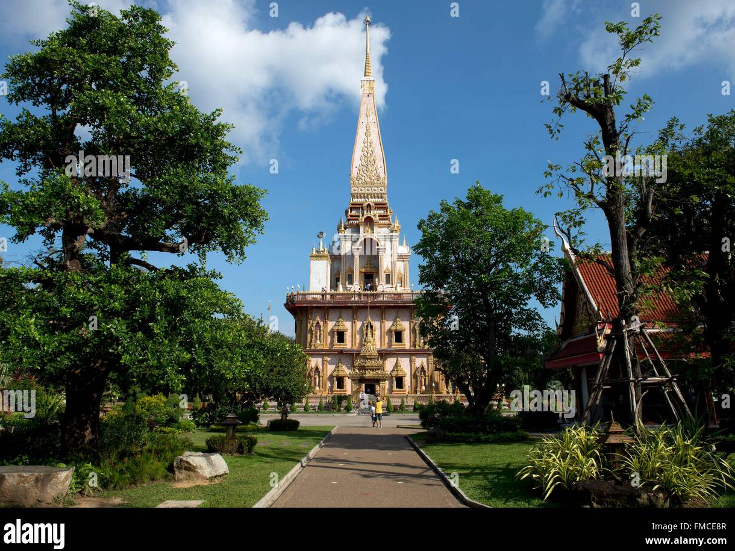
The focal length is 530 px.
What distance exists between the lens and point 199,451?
16.4 m

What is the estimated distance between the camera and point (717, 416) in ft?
70.9

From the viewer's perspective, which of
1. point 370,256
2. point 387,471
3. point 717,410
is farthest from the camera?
point 370,256

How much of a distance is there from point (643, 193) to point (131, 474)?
13306 mm

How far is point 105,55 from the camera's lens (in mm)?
12961

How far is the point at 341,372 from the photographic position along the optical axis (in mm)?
53721

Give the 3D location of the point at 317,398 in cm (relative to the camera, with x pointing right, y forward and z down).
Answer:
(-487, 5178, 1210)

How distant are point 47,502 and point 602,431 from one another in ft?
37.5

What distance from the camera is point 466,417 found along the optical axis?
2214 cm

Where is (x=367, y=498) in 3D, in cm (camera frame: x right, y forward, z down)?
(1, 1097, 462)

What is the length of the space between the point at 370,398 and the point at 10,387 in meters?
34.4

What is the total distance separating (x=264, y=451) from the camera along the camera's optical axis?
60.2 feet

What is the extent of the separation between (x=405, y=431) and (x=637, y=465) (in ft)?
65.2

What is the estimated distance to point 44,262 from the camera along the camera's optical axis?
1311cm

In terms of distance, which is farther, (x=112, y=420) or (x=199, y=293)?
(x=112, y=420)

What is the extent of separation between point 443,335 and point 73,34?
59.4ft

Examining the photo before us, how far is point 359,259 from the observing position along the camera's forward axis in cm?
6055

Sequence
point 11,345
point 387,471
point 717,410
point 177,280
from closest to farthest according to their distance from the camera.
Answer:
point 11,345 < point 177,280 < point 387,471 < point 717,410

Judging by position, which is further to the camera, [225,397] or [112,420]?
[225,397]

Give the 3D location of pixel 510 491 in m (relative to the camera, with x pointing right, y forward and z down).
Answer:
(2.96, 10.98, 4.47)

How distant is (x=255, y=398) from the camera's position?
2847 cm

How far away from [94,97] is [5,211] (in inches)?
129

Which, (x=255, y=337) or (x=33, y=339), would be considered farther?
(x=255, y=337)
